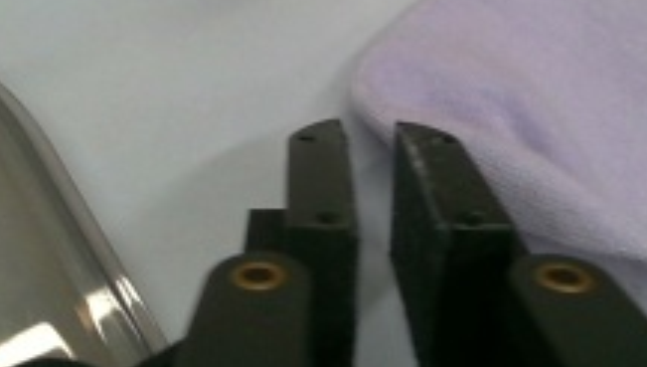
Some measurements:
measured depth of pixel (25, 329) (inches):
4
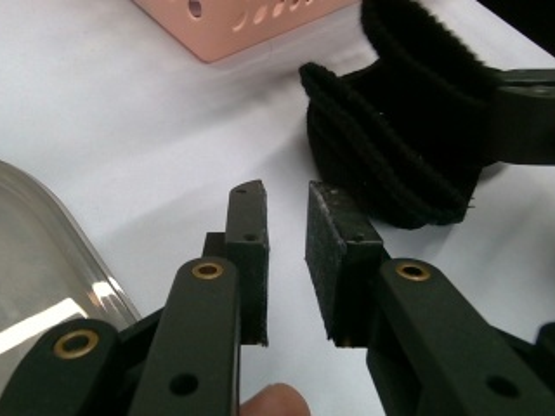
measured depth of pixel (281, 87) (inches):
7
